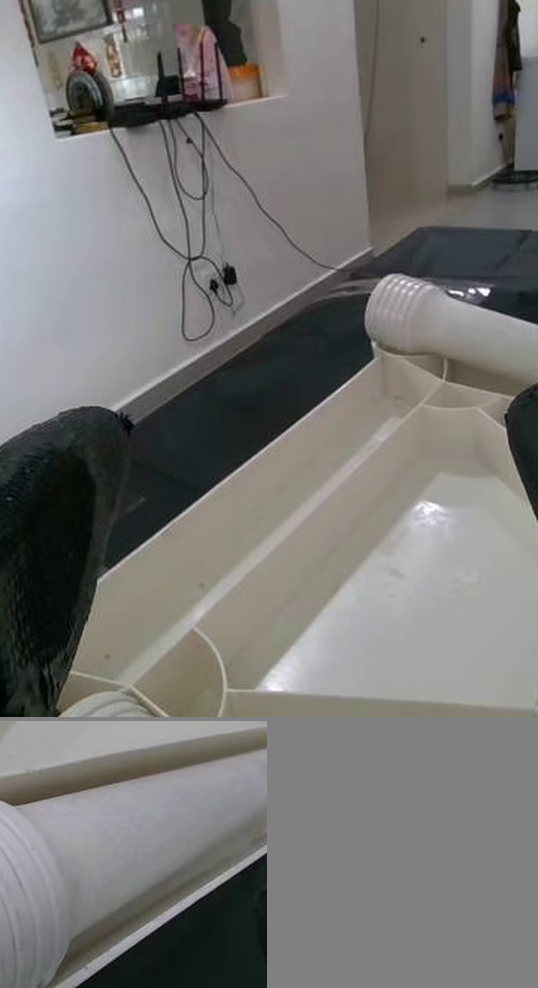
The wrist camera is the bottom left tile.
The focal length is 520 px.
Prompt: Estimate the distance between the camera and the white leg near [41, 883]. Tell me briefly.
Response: Roughly 3.5 inches from the viewpoint.

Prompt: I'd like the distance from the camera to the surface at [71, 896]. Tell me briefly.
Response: 3.9 inches.

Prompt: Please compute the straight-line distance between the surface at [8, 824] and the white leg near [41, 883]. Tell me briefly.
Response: Looks like 0.5 inches.

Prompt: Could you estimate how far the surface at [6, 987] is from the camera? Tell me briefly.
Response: About 3.3 inches from the camera.

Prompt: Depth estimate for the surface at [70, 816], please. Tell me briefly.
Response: It's roughly 4.4 inches from the lens.

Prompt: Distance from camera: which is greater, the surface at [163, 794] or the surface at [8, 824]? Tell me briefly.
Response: I'd go with the surface at [163, 794].

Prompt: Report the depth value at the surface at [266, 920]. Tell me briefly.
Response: Around 3.8 inches.

